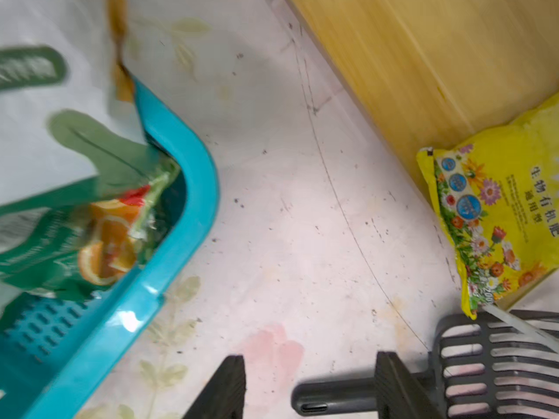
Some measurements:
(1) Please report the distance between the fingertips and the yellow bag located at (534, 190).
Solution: 0.185 m
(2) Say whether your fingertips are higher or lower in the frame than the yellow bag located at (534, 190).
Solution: lower
